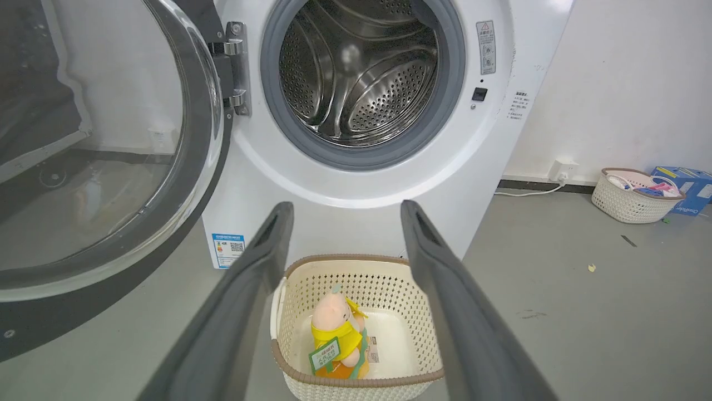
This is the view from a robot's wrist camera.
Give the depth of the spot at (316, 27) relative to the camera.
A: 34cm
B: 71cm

B

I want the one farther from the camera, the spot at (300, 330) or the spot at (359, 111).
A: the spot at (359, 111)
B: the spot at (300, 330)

A

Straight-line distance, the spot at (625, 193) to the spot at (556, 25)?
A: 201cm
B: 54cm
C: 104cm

C

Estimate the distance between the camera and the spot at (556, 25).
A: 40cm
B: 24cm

A

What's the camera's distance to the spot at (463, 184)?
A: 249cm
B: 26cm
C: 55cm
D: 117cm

C

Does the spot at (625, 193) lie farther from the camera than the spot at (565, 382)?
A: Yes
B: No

A

